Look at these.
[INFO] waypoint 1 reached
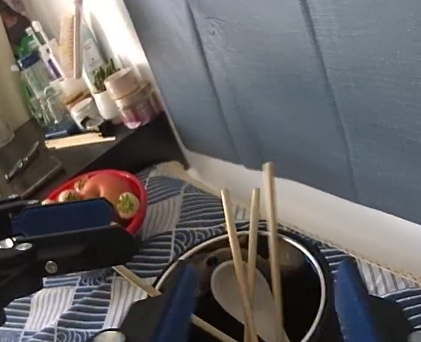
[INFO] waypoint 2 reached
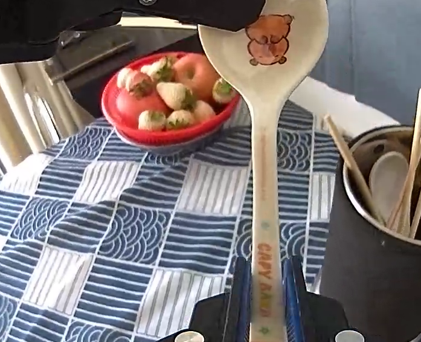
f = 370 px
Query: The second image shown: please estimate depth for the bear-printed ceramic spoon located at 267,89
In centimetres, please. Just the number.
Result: 11.8
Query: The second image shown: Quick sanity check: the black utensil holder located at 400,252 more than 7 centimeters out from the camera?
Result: Yes
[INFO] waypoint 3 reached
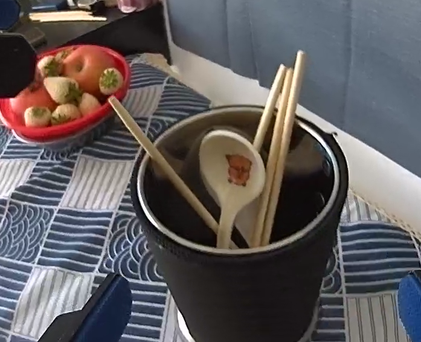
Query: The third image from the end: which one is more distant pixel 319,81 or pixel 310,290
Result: pixel 319,81
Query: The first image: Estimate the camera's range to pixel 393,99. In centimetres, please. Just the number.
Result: 29.2
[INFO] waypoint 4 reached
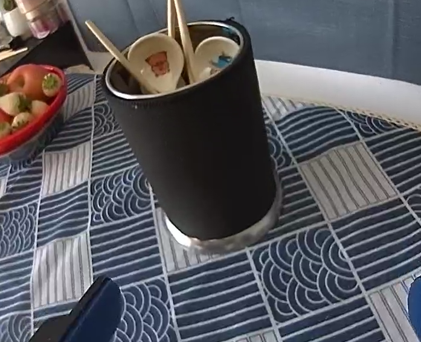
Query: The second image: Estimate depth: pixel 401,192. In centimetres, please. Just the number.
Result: 23.0
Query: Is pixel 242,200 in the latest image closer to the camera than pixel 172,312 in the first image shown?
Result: No
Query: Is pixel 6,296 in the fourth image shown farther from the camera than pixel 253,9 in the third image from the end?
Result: Yes
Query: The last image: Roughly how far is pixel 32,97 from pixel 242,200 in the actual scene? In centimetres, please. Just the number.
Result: 34.8
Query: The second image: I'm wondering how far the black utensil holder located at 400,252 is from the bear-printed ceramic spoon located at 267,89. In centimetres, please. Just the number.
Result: 11.4
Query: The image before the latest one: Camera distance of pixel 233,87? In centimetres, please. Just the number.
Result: 55.0
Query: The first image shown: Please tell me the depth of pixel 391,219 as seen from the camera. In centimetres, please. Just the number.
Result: 38.2
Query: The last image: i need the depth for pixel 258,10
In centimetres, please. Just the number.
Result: 43.9
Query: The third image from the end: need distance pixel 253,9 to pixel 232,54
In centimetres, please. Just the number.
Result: 1.7
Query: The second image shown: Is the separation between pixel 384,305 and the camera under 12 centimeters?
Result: No
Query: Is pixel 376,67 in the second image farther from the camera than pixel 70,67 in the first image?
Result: No
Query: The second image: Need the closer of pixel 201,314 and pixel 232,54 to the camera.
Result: pixel 201,314
